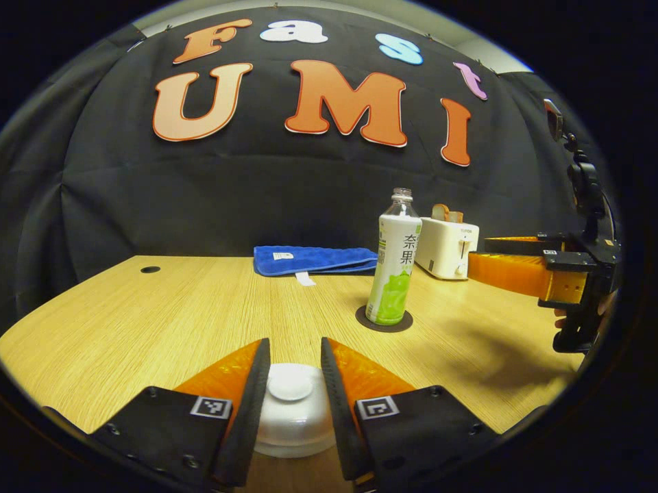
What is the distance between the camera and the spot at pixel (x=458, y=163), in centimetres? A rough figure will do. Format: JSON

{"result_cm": 62}

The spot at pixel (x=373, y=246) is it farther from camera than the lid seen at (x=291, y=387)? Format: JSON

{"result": true}

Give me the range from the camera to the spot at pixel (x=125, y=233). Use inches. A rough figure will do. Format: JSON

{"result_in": 19}

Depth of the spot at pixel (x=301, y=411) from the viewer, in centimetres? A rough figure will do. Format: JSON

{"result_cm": 8}

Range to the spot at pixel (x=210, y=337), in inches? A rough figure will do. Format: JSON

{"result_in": 10}

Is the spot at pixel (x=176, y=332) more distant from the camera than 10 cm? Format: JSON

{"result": true}

